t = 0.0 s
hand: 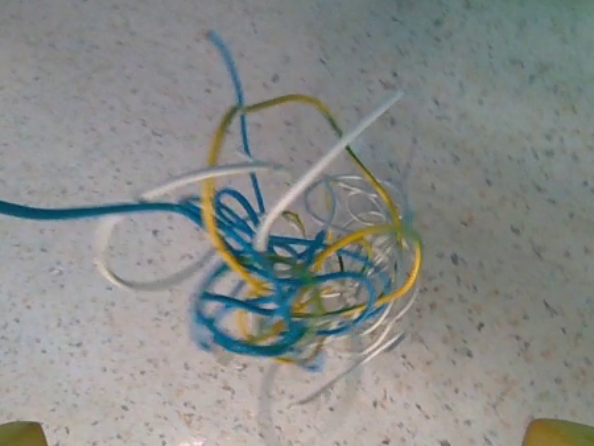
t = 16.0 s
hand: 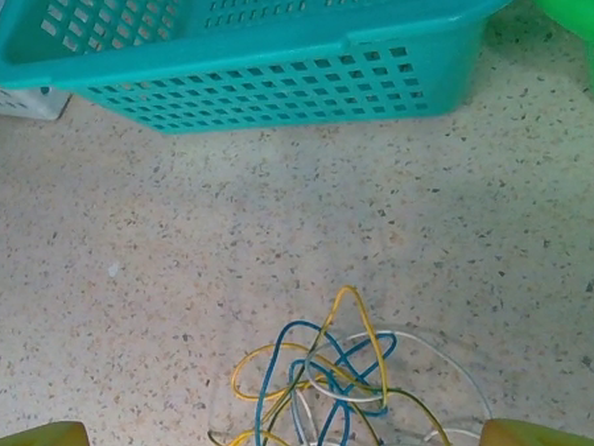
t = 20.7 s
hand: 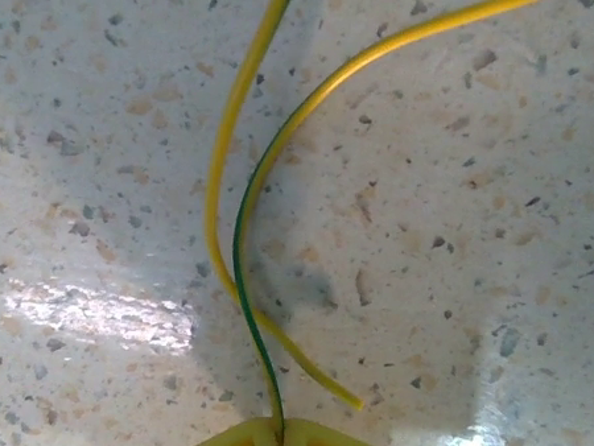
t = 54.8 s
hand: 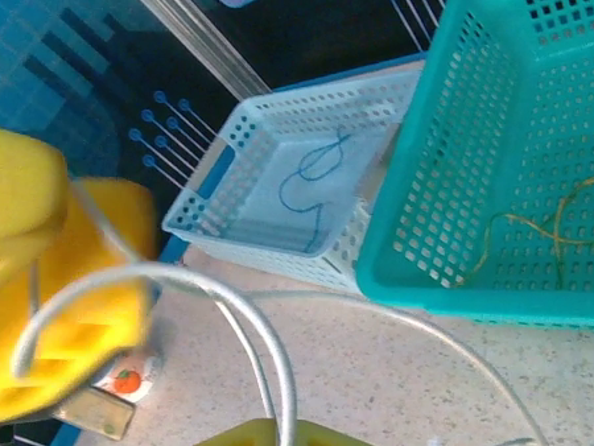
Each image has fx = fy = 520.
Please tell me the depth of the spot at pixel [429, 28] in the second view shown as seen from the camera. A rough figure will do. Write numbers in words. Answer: One hundred seventy millimetres
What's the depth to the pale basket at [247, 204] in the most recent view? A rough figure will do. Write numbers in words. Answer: Six hundred ninety-three millimetres
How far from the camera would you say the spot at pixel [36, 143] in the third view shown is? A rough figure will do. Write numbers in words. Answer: Eighty-six millimetres
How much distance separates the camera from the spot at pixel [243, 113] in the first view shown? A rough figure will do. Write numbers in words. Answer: Two hundred seventy-nine millimetres
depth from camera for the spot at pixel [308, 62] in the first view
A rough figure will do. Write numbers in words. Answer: Two hundred seventy-six millimetres
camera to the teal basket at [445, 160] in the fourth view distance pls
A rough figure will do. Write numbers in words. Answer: Four hundred sixteen millimetres
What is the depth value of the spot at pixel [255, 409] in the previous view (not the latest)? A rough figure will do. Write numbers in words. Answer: Ninety-two millimetres
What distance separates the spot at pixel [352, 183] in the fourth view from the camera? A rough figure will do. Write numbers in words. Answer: Five hundred seventy-eight millimetres
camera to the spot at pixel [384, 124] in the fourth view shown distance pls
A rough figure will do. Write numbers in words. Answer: Five hundred seventy-five millimetres
